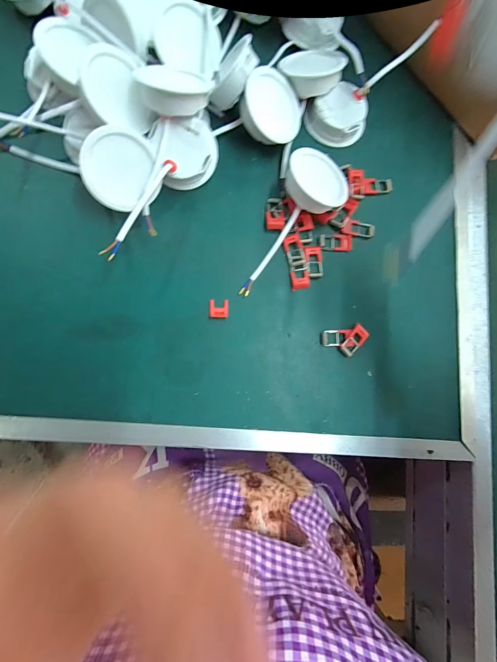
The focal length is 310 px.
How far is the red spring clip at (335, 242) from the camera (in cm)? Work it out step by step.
Opposite edges: (318, 242), (352, 242)
Actual size ~ 3.8 cm
Size in the image = 352 - 318 = 34 px
Distance from the camera = focal length * actual size / size in the image = 310 * 3.8 / 34 = 34.6 cm
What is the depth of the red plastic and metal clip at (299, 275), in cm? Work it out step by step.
Opposite edges: (296, 264), (300, 289)
Actual size ~ 2.9 cm
Size in the image = sqrt((300 - 296)**2 + (289 - 264)**2) = 25 px
Distance from the camera = focal length * actual size / size in the image = 310 * 2.9 / 25 = 36.0 cm
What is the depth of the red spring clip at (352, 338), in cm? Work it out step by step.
Opposite edges: (363, 327), (340, 351)
Actual size ~ 3.7 cm
Size in the image = sqrt((363 - 340)**2 + (351 - 327)**2) = 33 px
Distance from the camera = focal length * actual size / size in the image = 310 * 3.7 / 33 = 34.8 cm
